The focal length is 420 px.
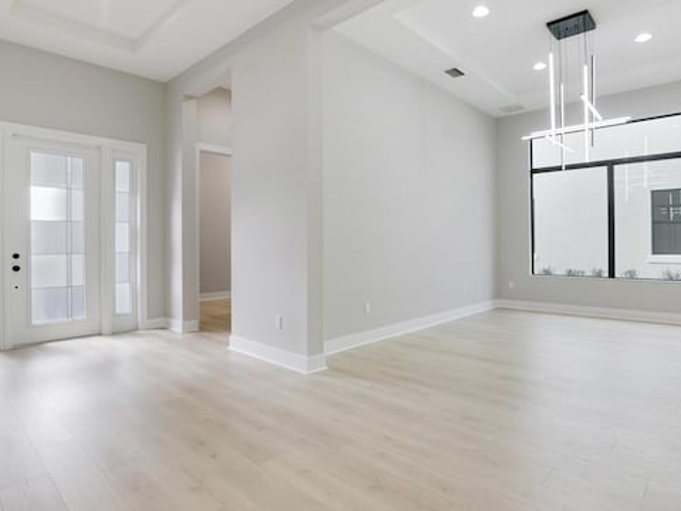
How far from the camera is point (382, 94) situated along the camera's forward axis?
4926 mm

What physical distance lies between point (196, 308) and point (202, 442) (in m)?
3.40

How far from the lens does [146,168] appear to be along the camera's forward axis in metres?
5.59

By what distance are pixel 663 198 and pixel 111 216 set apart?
7433 mm

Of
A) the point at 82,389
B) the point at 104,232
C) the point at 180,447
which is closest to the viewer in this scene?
the point at 180,447

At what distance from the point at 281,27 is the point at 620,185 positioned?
541cm

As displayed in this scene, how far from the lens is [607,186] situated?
633 centimetres

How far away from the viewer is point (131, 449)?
91.2 inches

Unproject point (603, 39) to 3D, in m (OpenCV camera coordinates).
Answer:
(2.91, -2.39, 4.54)

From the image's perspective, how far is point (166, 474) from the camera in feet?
6.73

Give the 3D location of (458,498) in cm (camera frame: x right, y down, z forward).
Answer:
(50, 103, 177)

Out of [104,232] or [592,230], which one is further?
[592,230]

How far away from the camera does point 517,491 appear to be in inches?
71.4

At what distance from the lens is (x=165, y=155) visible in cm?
577

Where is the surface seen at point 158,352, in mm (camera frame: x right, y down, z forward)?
(-1840, 987, 4414)

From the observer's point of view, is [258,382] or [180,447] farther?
[258,382]

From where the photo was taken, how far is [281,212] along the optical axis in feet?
12.7

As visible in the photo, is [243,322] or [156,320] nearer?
[243,322]

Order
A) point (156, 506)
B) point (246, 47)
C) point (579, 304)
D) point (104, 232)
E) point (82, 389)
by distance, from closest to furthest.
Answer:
point (156, 506)
point (82, 389)
point (246, 47)
point (104, 232)
point (579, 304)

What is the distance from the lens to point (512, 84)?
5.95 meters

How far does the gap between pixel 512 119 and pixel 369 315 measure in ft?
15.2

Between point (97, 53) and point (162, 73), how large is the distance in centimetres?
73

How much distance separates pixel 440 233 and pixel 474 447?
3940 millimetres
